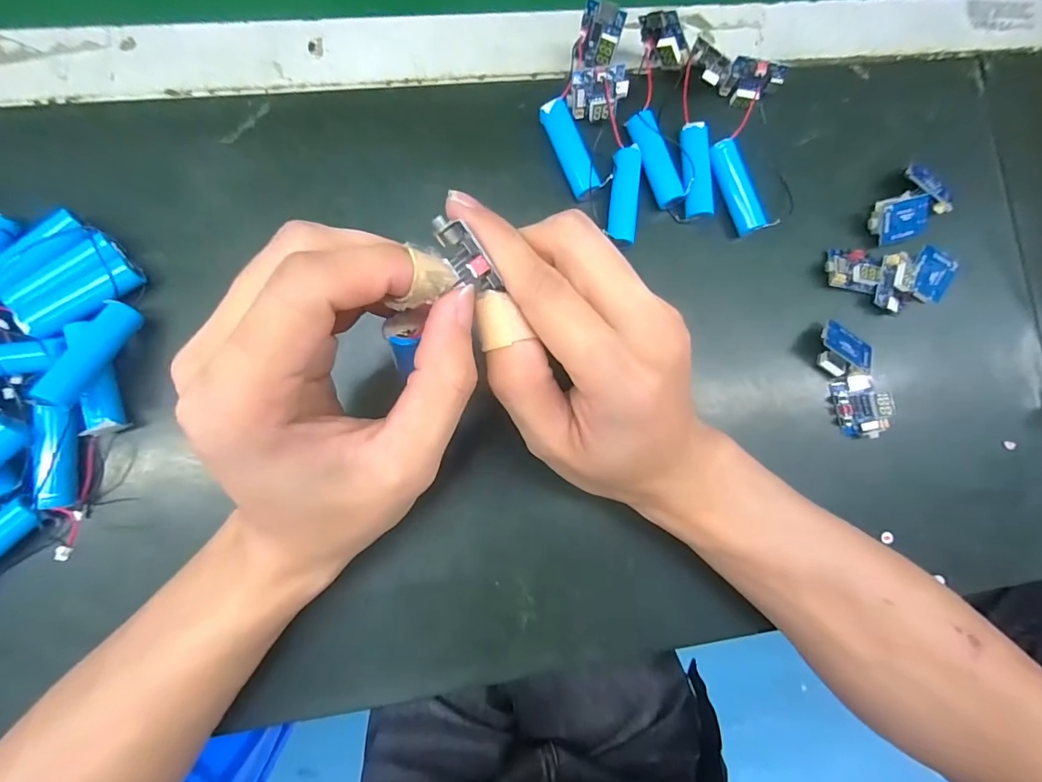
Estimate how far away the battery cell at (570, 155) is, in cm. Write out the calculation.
Opposite edges: (548, 102), (589, 197)
Actual span ≈ 5.5 cm
Span in pixels = √((589 - 548)² + (197 - 102)²) = 103 px
Focal length ≈ 470 px
Depth = focal length × actual span / span in pixels = 470 × 5.5 / 103 = 25.1 cm
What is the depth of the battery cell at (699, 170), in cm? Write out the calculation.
Opposite edges: (693, 122), (699, 217)
Actual span ≈ 5.1 cm
Span in pixels = √((699 - 693)² + (217 - 122)²) = 95 px
Depth = focal length × actual span / span in pixels = 470 × 5.1 / 95 = 25.2 cm
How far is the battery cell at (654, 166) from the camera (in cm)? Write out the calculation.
Opposite edges: (637, 113), (675, 206)
Actual span ≈ 5.3 cm
Span in pixels = √((675 - 637)² + (206 - 113)²) = 100 px
Depth = focal length × actual span / span in pixels = 470 × 5.3 / 100 = 24.9 cm
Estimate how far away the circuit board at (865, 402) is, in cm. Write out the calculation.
Opposite edges: (828, 406), (894, 406)
Actual span ≈ 3.5 cm
Span in pixels = 894 - 828 = 66 px
Depth = focal length × actual span / span in pixels = 470 × 3.5 / 66 = 24.9 cm
